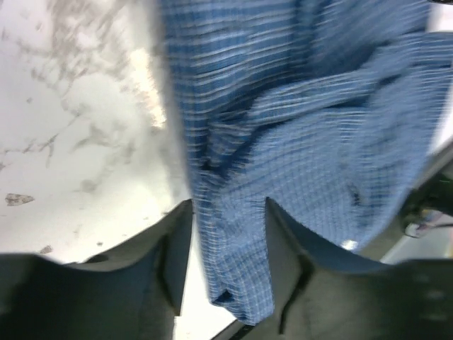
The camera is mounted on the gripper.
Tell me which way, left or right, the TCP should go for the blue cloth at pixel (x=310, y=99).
right

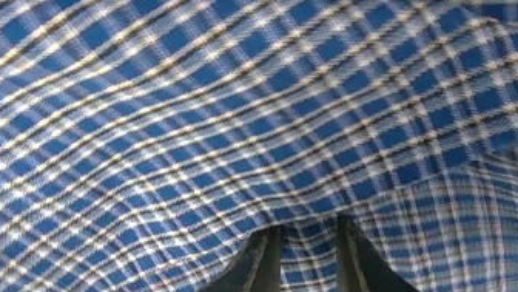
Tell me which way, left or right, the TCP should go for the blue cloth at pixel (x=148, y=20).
left

